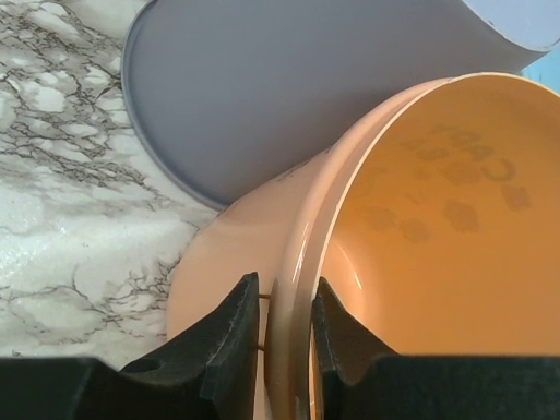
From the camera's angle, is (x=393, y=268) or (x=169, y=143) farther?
(x=169, y=143)

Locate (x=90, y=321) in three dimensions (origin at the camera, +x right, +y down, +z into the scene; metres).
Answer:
(-0.143, 0.084, 0.325)

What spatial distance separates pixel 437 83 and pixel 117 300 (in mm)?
281

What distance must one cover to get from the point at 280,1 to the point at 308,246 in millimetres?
154

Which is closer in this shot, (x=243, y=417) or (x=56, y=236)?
(x=243, y=417)

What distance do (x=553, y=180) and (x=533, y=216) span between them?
0.026m

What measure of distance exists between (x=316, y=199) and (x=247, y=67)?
0.156 metres

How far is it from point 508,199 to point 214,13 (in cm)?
21.2

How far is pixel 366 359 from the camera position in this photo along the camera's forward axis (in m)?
0.075

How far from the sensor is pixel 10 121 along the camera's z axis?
0.332 metres

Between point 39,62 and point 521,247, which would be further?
point 39,62

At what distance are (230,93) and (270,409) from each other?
0.705 ft

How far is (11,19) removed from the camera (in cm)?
35.1

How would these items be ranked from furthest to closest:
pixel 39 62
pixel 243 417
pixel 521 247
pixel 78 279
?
pixel 39 62
pixel 78 279
pixel 521 247
pixel 243 417

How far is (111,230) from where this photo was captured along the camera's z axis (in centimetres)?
35.0

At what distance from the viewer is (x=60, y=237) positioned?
32.9cm

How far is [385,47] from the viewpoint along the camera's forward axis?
0.214 metres

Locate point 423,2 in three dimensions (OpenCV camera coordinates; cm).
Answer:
(6.4, -9.3, 19.1)

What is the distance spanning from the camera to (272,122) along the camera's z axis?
0.287m

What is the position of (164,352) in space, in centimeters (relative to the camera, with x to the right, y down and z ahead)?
(-2.2, 2.7, 8.1)

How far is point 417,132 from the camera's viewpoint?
0.217 metres

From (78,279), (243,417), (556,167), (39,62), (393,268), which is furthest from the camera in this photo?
(39,62)

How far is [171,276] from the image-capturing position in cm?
36.5
